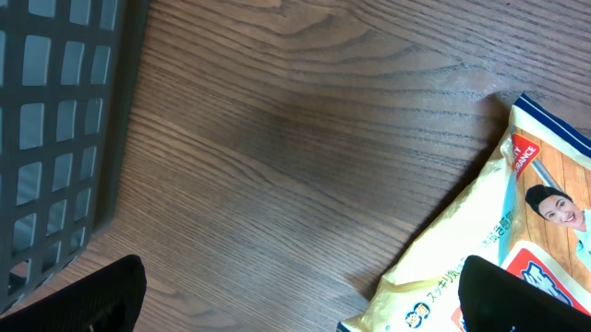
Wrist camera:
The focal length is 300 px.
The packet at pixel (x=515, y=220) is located 17.0 centimeters from the end effector's fingertips.
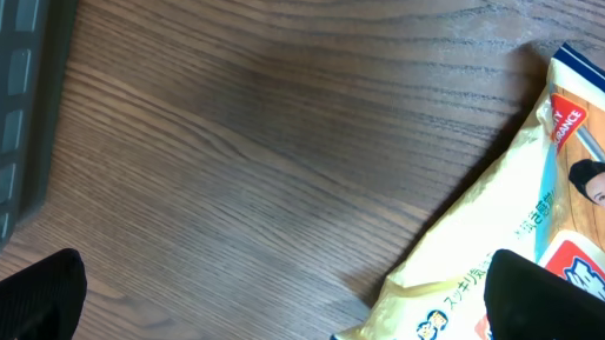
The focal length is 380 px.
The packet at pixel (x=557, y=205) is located 17.3 centimeters from the end effector's fingertips.
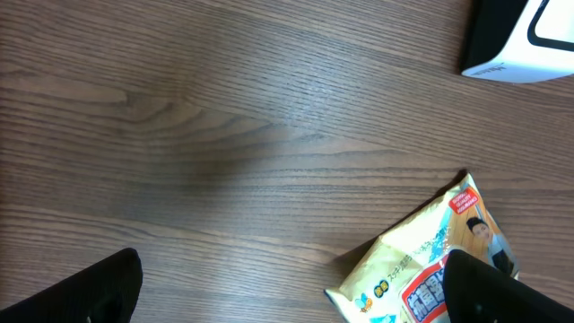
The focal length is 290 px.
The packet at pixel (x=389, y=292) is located 27.5 centimeters from the end effector's fingertips.
